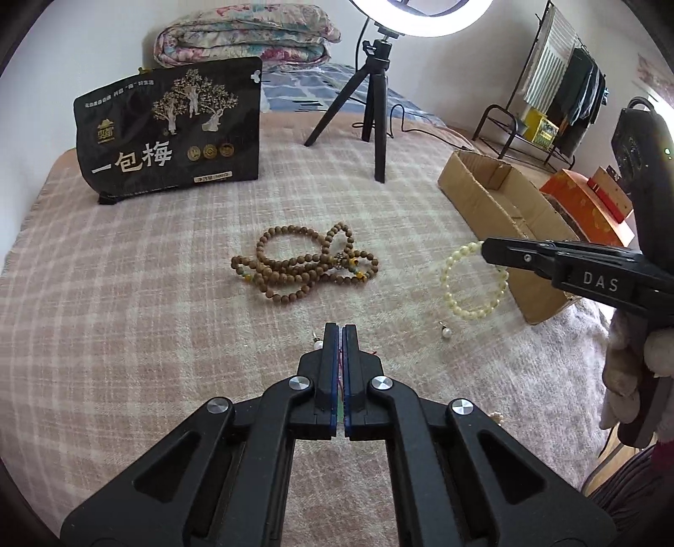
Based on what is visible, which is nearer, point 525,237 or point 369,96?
point 525,237

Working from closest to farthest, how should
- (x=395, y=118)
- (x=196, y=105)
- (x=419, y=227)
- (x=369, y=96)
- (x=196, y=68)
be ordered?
(x=196, y=68), (x=196, y=105), (x=419, y=227), (x=369, y=96), (x=395, y=118)

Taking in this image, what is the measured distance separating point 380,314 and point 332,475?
5.22 inches

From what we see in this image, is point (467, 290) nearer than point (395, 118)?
Yes

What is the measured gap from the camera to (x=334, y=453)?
13.7cm

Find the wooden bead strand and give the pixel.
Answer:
[295, 270]

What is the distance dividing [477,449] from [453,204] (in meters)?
0.345

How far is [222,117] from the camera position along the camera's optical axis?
223mm

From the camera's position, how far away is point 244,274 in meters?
0.204

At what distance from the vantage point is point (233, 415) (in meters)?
0.065

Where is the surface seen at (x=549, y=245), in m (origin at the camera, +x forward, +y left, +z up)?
(0.132, -0.142, 0.014)

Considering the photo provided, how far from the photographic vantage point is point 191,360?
15.6 centimetres

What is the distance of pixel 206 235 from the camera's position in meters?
0.225

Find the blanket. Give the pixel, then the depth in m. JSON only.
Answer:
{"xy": [167, 294], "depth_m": 0.180}

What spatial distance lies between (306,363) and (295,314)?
105 millimetres

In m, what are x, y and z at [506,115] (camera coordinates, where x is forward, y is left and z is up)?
(1.468, -1.328, 1.187)

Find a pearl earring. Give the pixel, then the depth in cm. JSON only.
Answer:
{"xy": [445, 333], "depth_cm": 20.4}

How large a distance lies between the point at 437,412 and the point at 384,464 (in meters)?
0.111

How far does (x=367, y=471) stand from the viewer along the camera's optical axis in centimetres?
13.2

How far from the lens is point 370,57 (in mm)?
256
